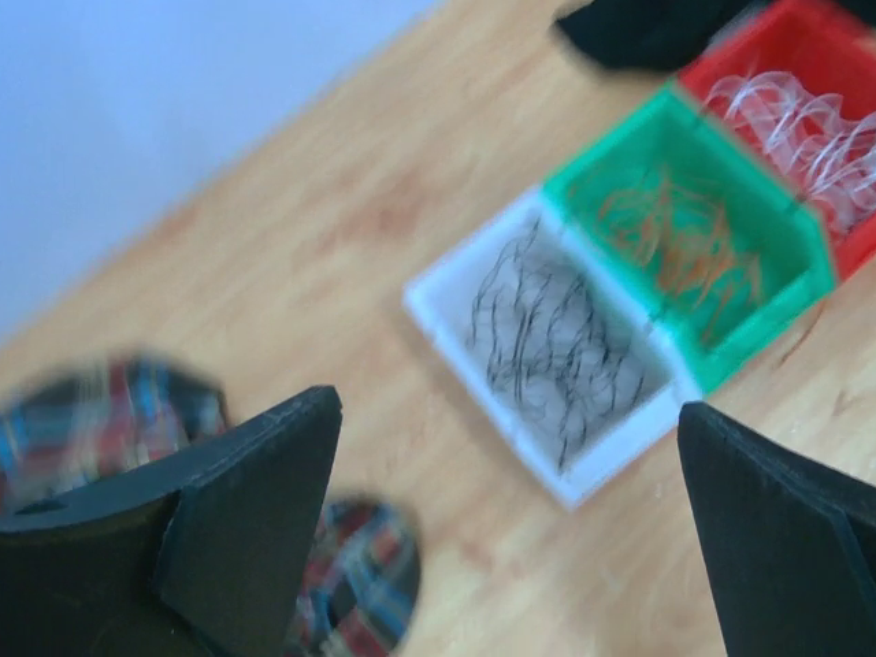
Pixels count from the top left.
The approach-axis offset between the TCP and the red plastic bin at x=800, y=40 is 37 centimeters.
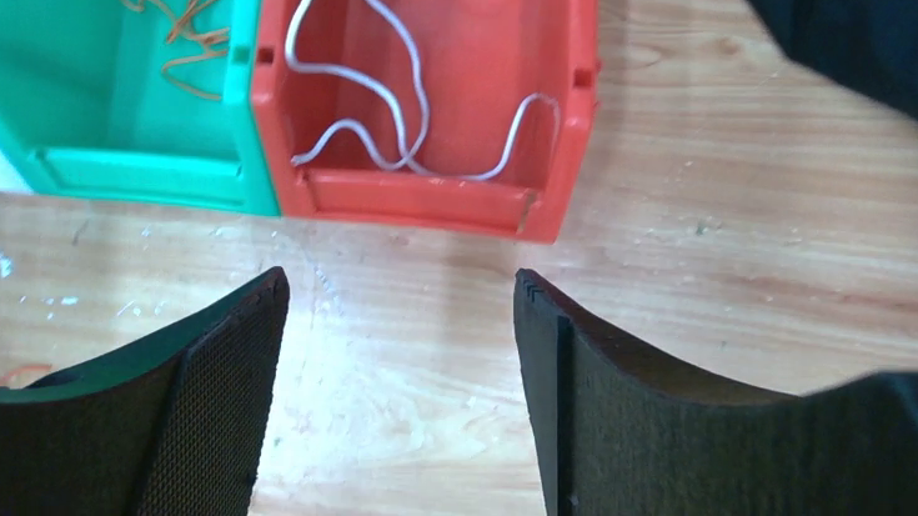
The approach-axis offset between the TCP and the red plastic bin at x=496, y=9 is 17 centimeters.
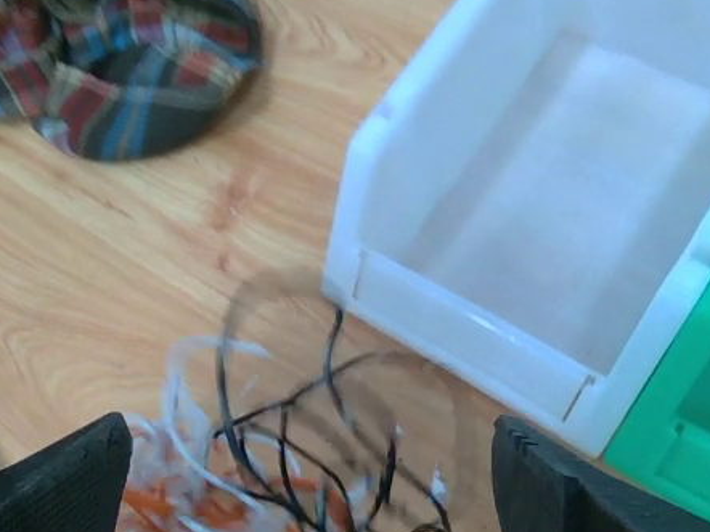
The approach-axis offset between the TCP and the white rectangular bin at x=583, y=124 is 19 centimeters.
